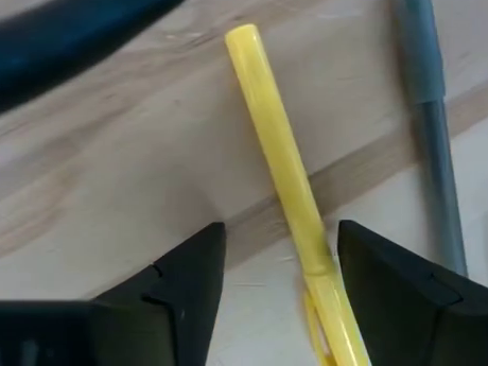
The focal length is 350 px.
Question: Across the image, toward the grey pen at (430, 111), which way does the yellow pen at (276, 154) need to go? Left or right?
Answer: Right.

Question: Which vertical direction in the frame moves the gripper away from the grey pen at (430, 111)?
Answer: Down.

